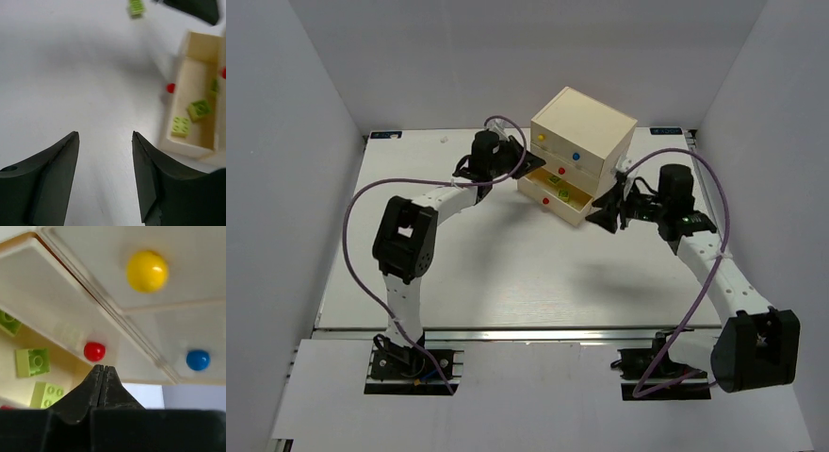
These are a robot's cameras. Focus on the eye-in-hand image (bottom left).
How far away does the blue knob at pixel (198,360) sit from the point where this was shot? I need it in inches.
Around 7.4 inches.

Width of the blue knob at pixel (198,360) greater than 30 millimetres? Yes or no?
no

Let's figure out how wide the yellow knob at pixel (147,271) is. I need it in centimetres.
About 1.9 centimetres, judging by the image.

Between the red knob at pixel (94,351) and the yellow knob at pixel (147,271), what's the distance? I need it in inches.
Roughly 4.3 inches.

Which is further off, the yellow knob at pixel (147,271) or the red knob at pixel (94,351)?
The red knob, by depth.

